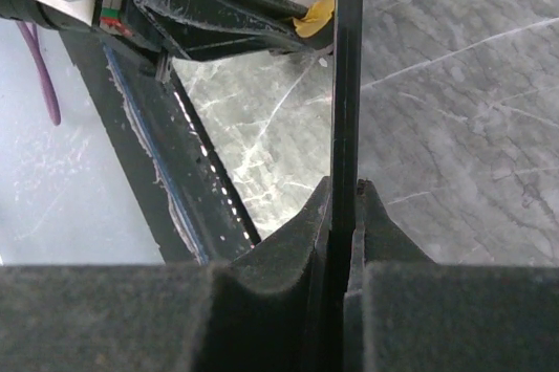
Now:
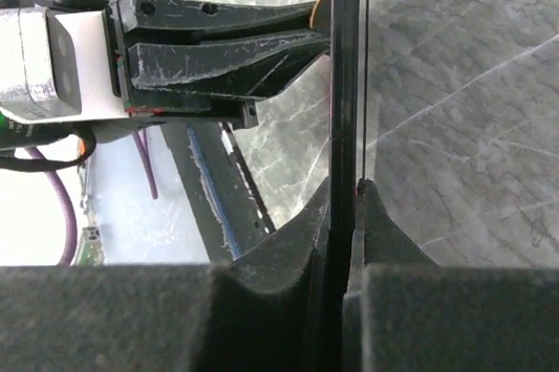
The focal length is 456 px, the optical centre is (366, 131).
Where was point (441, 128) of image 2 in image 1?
[438, 85]
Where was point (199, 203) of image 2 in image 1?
[121, 133]
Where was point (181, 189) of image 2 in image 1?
[95, 114]
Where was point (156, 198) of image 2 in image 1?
[59, 123]
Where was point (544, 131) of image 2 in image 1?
[551, 102]
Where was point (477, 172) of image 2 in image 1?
[474, 133]
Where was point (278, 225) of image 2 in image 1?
[228, 165]
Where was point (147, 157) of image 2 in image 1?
[46, 73]
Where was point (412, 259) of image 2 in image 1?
on the gripper
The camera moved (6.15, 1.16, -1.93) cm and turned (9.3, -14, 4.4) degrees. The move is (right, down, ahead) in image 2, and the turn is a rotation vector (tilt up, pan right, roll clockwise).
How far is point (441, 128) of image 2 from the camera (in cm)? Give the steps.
In image 1: (438, 85)
Lens distortion: small
With the camera's turn undone = (438, 85) rotated by (-9.3, 14, -4.4) degrees = (558, 149)
Shift in x = 558 - 441 = 117 px
Pixels from centre = 558 - 366 = 192 px
Depth = (focal length * move right - pixels from centre * move ahead) / shift = (456 * 6.15 - 192 * (-1.93)) / 117 = (2804.4 - (-370.56)) / 117 = 3174.96 / 117 = 27.1 cm
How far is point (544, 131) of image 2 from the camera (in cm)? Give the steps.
In image 1: (551, 102)
Lens distortion: small
With the camera's turn undone = (551, 102) rotated by (-9.3, 14, -4.4) degrees = (698, 157)
Shift in x = 698 - 544 = 154 px
Pixels from centre = 698 - 366 = 332 px
Depth = (focal length * move right - pixels from centre * move ahead) / shift = (456 * 6.15 - 332 * (-1.93)) / 154 = (2804.4 - (-640.76)) / 154 = 3445.16 / 154 = 22.4 cm
